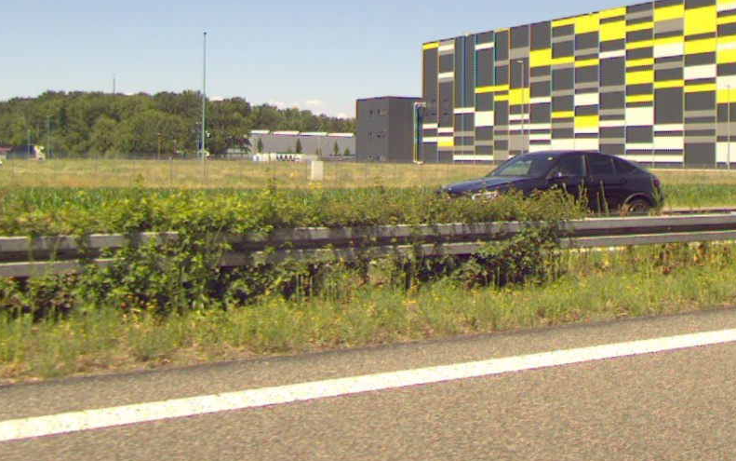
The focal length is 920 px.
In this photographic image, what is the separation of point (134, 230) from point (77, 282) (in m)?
0.60

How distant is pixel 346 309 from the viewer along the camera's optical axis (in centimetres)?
771

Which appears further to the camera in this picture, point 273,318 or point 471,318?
point 471,318

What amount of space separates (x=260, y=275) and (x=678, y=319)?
11.7 ft

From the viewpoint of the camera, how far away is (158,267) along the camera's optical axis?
7515 millimetres

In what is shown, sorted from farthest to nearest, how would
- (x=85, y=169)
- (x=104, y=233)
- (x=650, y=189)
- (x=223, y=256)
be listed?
1. (x=85, y=169)
2. (x=650, y=189)
3. (x=223, y=256)
4. (x=104, y=233)

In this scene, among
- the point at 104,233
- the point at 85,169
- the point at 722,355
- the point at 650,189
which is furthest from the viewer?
the point at 85,169

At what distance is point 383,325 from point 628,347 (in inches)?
71.7

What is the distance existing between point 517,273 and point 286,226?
86.8 inches

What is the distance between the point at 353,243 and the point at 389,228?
400 millimetres

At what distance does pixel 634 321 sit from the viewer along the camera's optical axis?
300 inches

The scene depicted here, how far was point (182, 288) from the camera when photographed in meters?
7.70

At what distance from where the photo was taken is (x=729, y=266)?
10223 millimetres

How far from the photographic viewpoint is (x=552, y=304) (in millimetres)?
8109

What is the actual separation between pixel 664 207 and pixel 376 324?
19.3ft

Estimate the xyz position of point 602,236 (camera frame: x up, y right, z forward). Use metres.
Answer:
(-0.05, 2.63, 10.35)

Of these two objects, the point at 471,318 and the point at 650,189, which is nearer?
the point at 471,318

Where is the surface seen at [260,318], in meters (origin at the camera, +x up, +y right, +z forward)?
(-0.61, -0.78, 6.79)

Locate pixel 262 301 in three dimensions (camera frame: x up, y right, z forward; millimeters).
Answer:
(-516, -807, 7098)

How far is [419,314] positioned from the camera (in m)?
7.52

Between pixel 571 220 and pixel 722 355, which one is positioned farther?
pixel 571 220

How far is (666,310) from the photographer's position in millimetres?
8224

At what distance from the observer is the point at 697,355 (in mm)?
6514
